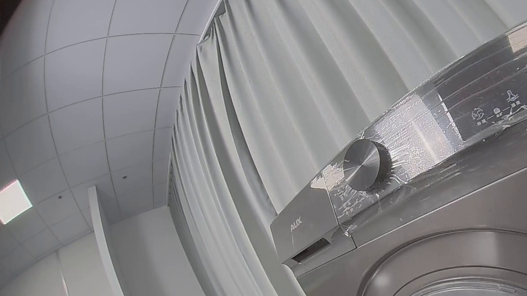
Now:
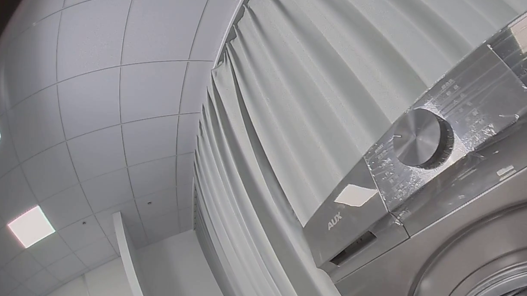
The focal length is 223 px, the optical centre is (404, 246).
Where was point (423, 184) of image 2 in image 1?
[367, 205]
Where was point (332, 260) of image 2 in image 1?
[294, 258]
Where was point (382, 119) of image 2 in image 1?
[361, 117]
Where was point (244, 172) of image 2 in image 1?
[222, 155]
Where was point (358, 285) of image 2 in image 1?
[316, 283]
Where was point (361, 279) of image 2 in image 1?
[316, 278]
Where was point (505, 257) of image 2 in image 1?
[436, 273]
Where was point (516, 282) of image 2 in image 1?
[444, 294]
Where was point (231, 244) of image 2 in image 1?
[206, 226]
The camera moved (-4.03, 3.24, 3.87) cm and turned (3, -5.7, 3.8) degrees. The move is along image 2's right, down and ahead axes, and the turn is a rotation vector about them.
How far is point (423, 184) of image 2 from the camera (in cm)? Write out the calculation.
In image 1: (367, 205)
Lens distortion: small
Corrected for the turn = (367, 205) rotated by (-3, 5.7, -3.8) degrees = (387, 219)
Shift in x = 387 - 423 = -36 px
Pixels from centre = 387 - 404 = -17 px
Depth = (focal length * move right - pixels from centre * move ahead) / shift = (223 * (-4.03) - (-17) * 3.87) / (-36) = (-898.69 - (-65.79)) / (-36) = -832.9 / (-36) = 23.1 cm
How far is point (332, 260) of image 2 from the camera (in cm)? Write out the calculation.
In image 1: (294, 258)
Lens distortion: too large to triangulate
Depth by eye ~ 37.2 cm
